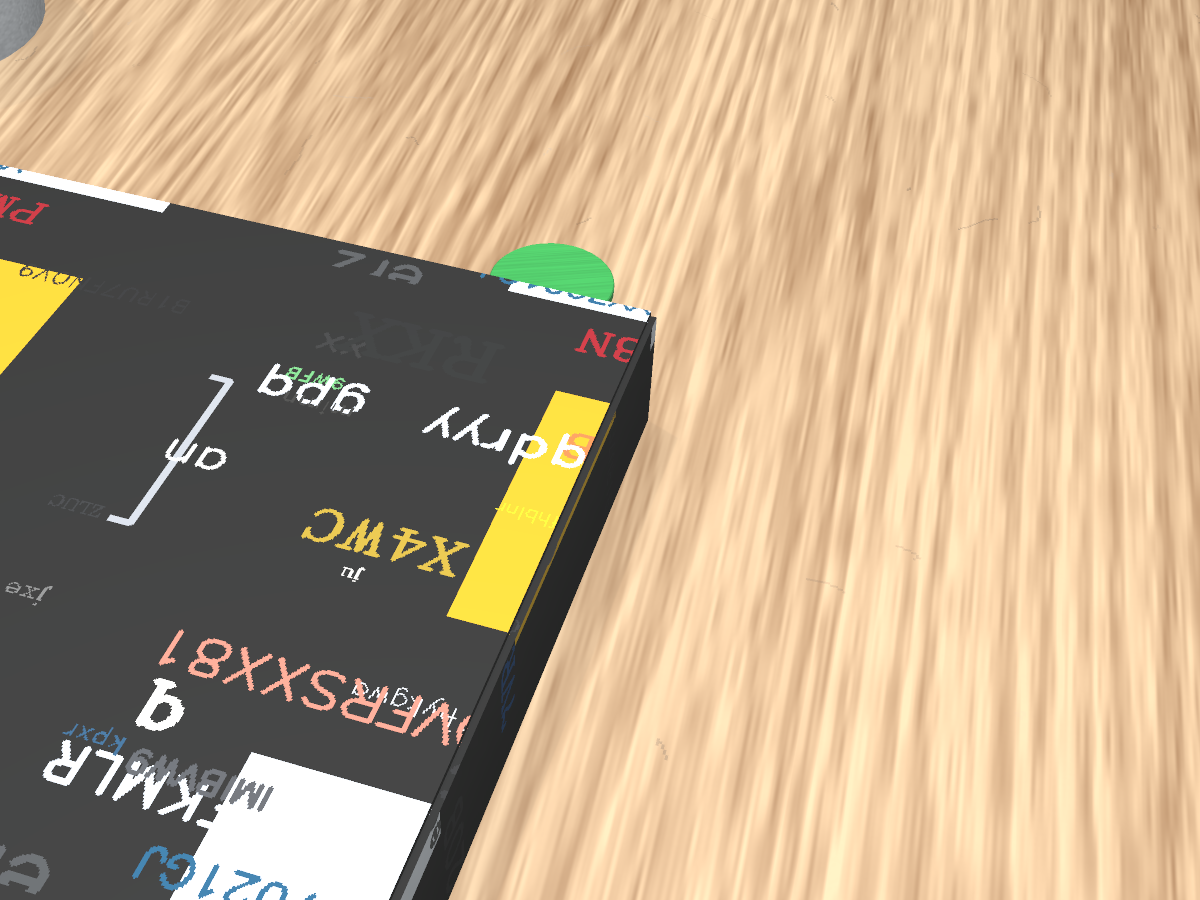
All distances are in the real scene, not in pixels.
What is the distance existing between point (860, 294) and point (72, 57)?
0.174 meters

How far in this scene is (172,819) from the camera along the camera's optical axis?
0.187 metres

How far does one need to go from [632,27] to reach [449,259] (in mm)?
92

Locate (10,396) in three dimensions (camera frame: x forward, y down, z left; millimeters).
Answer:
(236, -8, 85)

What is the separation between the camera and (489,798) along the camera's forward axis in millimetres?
218

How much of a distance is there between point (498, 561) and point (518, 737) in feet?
0.086

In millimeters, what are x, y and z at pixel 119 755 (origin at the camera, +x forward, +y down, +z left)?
(193, 36, 57)

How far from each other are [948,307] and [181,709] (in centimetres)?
16.1

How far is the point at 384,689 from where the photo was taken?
20.2 cm

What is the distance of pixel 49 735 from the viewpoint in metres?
0.195

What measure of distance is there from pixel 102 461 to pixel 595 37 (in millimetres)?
175

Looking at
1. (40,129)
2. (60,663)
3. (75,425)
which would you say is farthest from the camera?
(40,129)

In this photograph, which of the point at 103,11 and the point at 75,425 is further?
the point at 103,11

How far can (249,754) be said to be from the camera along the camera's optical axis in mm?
194

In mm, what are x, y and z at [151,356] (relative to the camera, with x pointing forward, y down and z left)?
(244, -14, 67)

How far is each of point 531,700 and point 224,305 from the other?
79mm

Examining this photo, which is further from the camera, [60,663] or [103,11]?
[103,11]

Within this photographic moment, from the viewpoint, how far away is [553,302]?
25.7 cm

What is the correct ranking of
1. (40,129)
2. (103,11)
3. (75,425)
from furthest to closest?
(103,11) > (40,129) > (75,425)

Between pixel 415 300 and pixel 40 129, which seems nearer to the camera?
pixel 415 300

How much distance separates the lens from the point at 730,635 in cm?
24.0

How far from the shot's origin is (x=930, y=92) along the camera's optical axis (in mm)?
349

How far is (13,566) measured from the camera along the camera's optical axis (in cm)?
21.3
